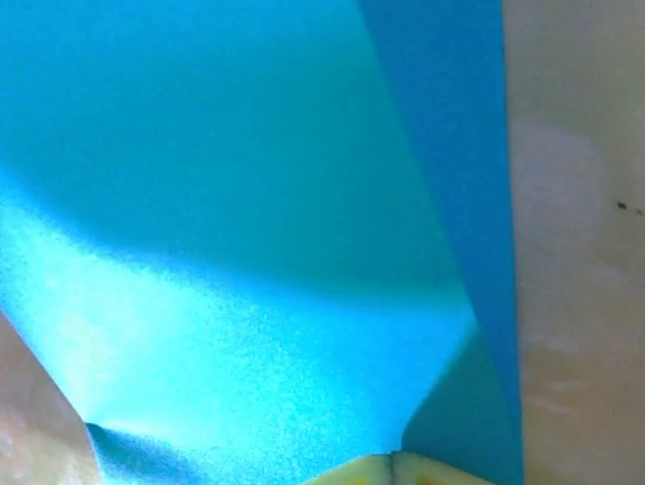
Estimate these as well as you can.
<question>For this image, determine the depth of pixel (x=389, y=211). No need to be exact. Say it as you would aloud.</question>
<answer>Seventy-nine millimetres</answer>
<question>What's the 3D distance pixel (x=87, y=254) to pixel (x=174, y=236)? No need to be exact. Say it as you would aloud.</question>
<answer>Twenty-seven millimetres</answer>
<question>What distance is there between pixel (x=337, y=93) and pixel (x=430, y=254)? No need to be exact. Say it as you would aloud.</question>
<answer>Twenty-five millimetres</answer>
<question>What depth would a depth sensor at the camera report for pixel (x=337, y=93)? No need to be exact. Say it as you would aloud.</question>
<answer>Seventy-eight millimetres</answer>
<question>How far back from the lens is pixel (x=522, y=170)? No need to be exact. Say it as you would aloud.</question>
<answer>Seventy-one millimetres</answer>
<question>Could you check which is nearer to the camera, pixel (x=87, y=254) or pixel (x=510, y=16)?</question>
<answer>Pixel (x=510, y=16)</answer>
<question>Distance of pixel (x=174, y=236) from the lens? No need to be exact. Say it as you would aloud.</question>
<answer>One hundred four millimetres</answer>
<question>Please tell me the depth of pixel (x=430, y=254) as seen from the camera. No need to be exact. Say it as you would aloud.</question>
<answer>Seventy-eight millimetres</answer>
